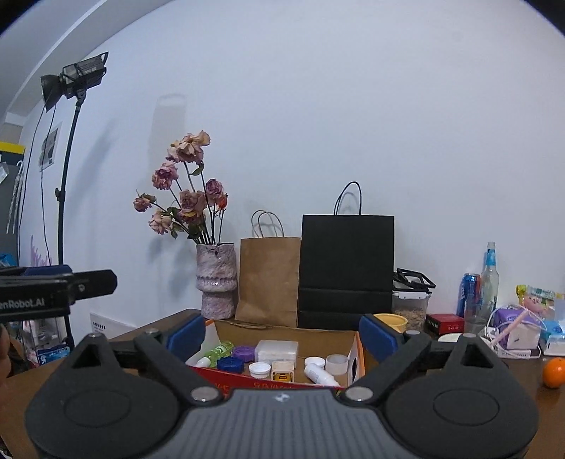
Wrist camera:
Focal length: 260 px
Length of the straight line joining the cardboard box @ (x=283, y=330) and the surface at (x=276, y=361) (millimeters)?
around 100 mm

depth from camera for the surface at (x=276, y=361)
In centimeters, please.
around 45 cm

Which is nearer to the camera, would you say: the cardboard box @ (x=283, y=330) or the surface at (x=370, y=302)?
the cardboard box @ (x=283, y=330)

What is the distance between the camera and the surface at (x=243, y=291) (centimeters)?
around 83 cm

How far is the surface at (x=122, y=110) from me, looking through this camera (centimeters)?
around 104 cm

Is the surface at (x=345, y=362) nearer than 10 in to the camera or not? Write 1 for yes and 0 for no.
0

